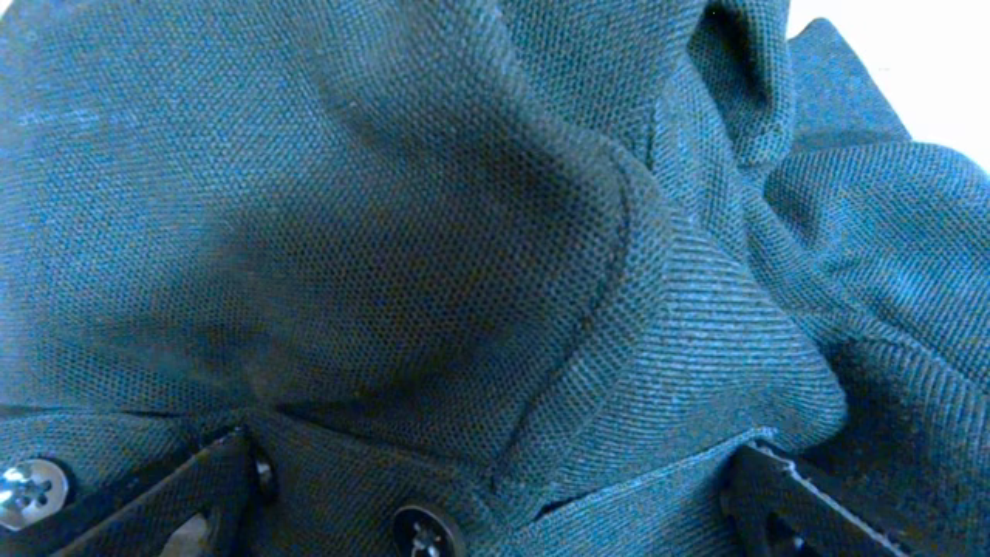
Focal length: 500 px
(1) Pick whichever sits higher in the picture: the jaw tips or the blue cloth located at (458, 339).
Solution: the blue cloth located at (458, 339)
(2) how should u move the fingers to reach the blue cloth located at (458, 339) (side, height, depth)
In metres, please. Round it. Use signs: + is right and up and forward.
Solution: +0.00, +0.03, -0.01
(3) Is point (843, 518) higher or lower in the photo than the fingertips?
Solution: lower
